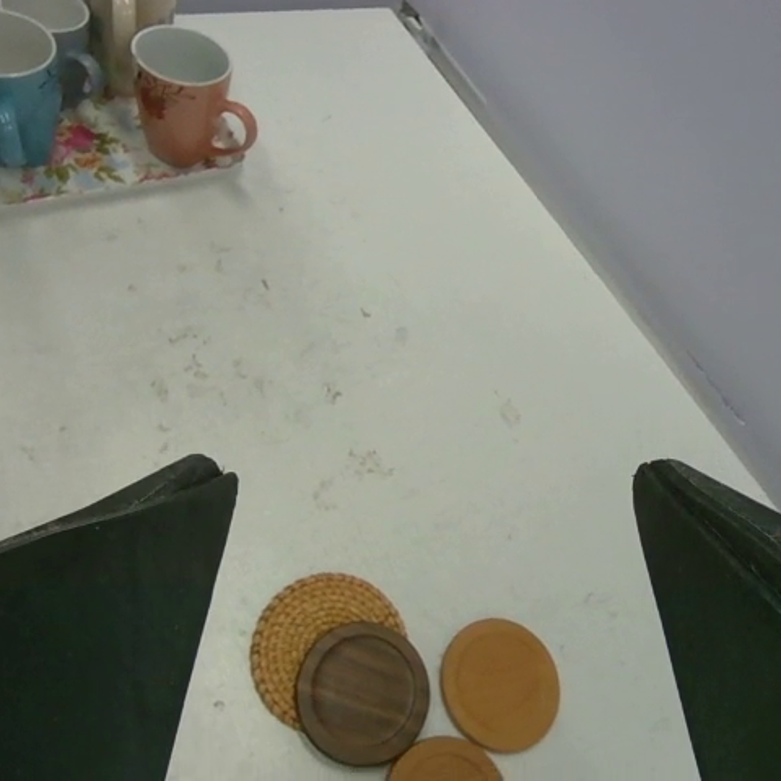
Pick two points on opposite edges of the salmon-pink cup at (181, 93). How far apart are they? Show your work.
Real span ≈ 8.4 cm
Edge pixels: (138, 105), (230, 80)
Apparent span = √((230 - 138)² + (105 - 80)²) = 95 px
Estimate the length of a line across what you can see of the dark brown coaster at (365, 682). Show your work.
Real span ≈ 8.7 cm
Edge pixels: (296, 694), (428, 694)
Apparent span = 428 - 296 = 132 px
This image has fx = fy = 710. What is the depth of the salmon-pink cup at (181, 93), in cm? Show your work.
Distance from the camera = focal length × real span / apparent span = 710 × 8.4 / 95 = 62.8 cm
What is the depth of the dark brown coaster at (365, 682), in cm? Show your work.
Distance from the camera = focal length × real span / apparent span = 710 × 8.7 / 132 = 46.8 cm
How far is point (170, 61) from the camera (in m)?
0.615
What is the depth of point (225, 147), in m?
0.655
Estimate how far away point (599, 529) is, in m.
0.606
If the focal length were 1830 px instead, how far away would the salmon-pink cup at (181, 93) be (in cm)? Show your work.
Distance from the camera = focal length × real span / apparent span = 1830 × 8.4 / 95 = 161.8 cm
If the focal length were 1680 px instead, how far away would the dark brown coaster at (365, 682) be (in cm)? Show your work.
Distance from the camera = focal length × real span / apparent span = 1680 × 8.7 / 132 = 110.7 cm
